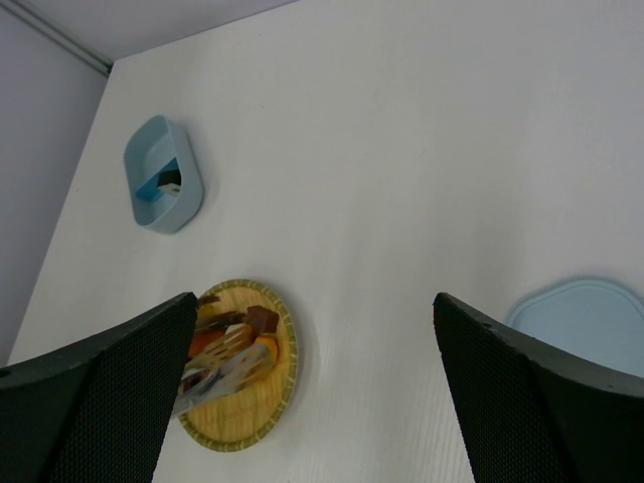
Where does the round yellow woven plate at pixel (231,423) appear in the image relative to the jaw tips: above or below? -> The round yellow woven plate at pixel (231,423) appears below the jaw tips in the image.
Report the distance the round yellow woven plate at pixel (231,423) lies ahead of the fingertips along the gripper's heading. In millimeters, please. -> Approximately 40 millimeters.
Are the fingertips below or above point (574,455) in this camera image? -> In the camera image, the fingertips are above point (574,455).
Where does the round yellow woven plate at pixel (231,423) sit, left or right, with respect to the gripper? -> Left, judging by the image.
